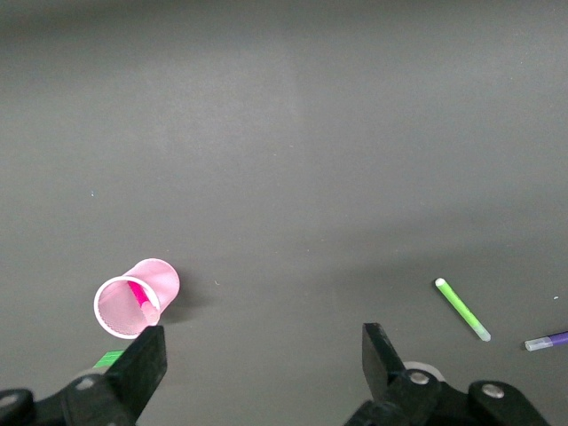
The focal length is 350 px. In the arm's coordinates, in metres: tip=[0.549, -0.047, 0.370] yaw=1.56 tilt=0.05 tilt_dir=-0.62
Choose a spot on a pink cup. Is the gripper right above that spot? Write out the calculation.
Pink cup: pixel (130, 302)
Spot straight below the gripper: (287, 224)
Error right in the image ≈ -0.241 m
Error up in the image ≈ -0.110 m
Image right, in the arm's axes = (cos(yaw), sin(yaw)) = (cos(1.56), sin(1.56)) = (0.011, 1.000)
Image up, in the arm's axes = (-sin(yaw), cos(yaw)) = (-1.000, 0.011)
Move = error right × image right + error up × image up = -0.241 × (0.011, 1.000) + (-0.110) × (-1.000, 0.011) = (0.107, -0.242) m
New position = tip + move = (0.549, -0.047) + (0.107, -0.242) = (0.656, -0.289) m
Distance to move = √(0.107² + (-0.242)²) = 0.265 m
Lined up (within 0.02 m)? 0.265 ≥ 0.02, so no
